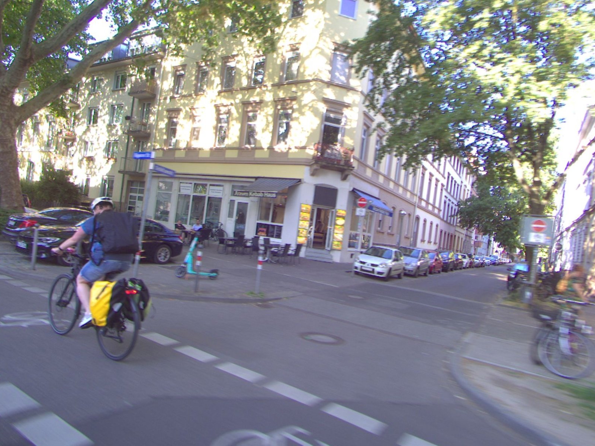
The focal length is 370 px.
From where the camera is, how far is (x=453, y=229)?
49.3 metres

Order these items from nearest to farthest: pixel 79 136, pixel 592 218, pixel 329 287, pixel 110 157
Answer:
pixel 329 287, pixel 592 218, pixel 110 157, pixel 79 136

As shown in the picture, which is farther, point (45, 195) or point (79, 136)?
point (79, 136)

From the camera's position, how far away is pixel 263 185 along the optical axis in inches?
773

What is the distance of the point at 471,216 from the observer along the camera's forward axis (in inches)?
1648

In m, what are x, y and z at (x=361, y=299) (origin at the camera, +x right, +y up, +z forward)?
(1.77, -2.02, 9.99)

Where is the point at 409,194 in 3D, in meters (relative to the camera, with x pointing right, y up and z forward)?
(9.26, 2.23, 30.29)

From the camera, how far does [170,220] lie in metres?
25.2

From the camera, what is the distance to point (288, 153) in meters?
20.4

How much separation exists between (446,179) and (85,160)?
120 feet

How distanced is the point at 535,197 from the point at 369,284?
684 cm

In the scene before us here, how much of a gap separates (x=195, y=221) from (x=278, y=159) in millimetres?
7267

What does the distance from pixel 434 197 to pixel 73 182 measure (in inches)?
1283

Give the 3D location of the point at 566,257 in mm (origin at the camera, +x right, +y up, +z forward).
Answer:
(25232, -3090, 33946)

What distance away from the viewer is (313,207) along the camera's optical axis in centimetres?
2045

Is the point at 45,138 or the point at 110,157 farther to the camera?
the point at 45,138

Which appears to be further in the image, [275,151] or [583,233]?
[583,233]

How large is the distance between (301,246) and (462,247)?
49.2 m

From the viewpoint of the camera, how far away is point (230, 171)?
22606 mm

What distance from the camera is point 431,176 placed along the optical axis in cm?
3593

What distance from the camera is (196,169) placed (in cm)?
2421

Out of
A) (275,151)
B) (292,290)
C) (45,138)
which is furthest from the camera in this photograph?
(45,138)

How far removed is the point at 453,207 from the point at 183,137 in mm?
36213
